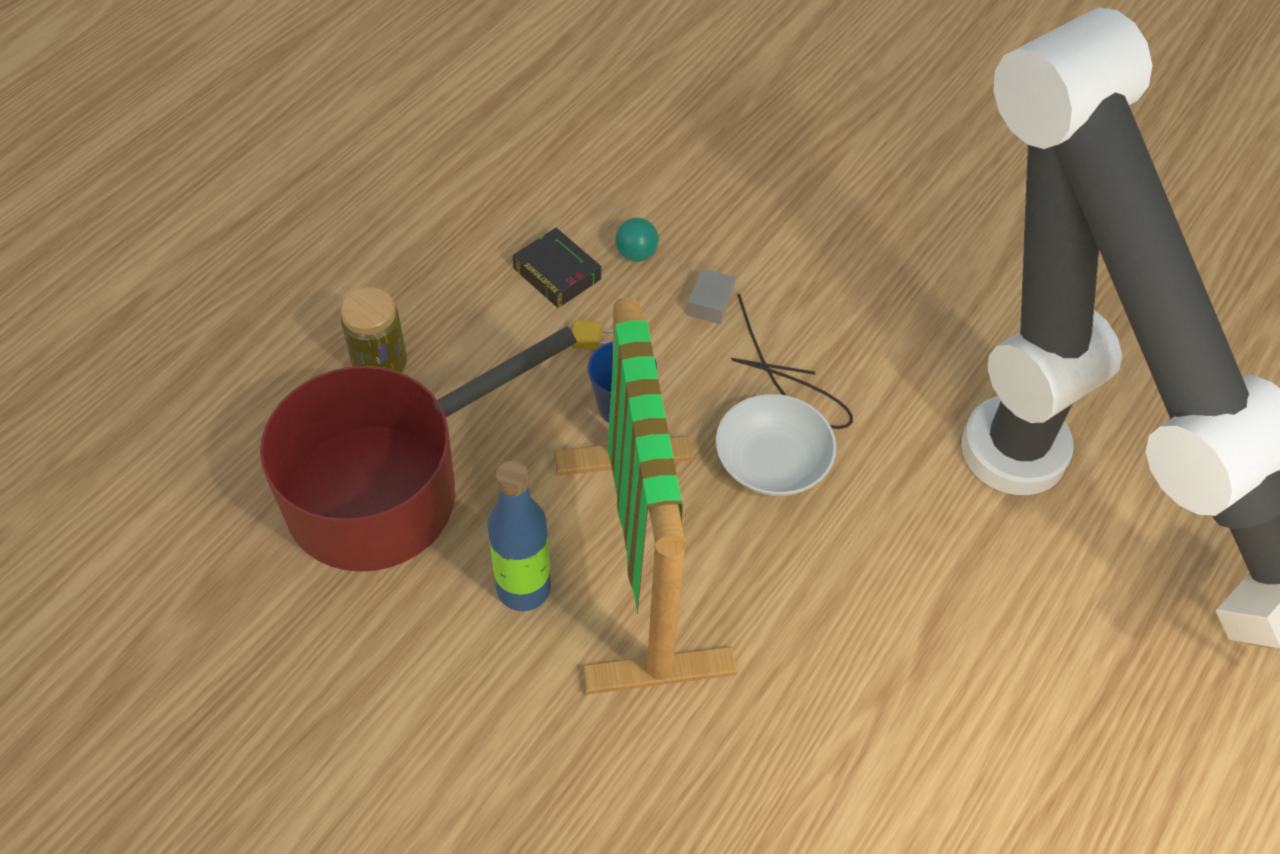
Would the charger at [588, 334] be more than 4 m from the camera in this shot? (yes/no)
no
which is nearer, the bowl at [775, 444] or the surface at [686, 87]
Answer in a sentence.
When the bowl at [775, 444] and the surface at [686, 87] are compared by distance to the camera, the closer is the bowl at [775, 444].
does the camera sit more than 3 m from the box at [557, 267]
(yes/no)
no
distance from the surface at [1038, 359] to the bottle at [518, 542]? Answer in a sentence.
The distance of the surface at [1038, 359] from the bottle at [518, 542] is about 0.57 m.
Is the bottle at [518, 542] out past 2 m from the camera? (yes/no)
no
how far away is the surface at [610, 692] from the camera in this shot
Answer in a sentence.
The estimated depth of the surface at [610, 692] from the camera is 1.42 m.
